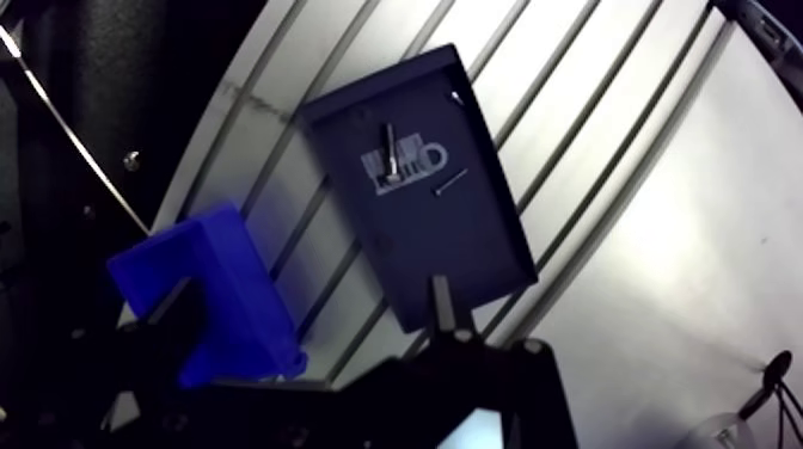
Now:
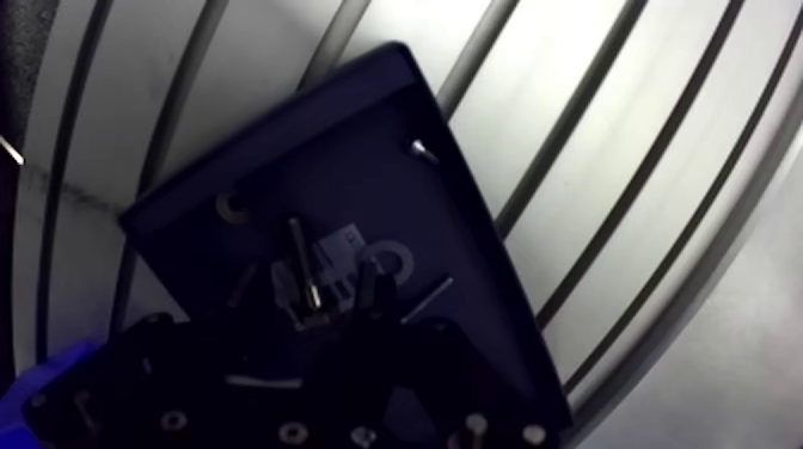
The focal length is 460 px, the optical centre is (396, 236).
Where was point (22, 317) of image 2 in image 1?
[179, 182]
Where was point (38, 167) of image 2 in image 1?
[234, 84]
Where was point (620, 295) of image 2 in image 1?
[567, 203]
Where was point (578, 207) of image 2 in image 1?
[538, 141]
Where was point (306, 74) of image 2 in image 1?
[404, 55]
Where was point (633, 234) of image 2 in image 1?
[572, 164]
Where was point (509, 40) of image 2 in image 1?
[502, 50]
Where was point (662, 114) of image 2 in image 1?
[586, 95]
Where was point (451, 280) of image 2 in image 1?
[466, 169]
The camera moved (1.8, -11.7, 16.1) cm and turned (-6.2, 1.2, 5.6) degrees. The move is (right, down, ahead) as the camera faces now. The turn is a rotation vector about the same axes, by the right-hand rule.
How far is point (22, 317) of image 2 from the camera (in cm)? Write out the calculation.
In image 1: (179, 182)
Lens distortion: too large to triangulate
Estimated depth ≈ 20.3 cm
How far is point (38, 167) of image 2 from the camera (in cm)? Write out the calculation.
In image 1: (234, 84)
Lens distortion: too large to triangulate
Estimated depth ≈ 16.9 cm
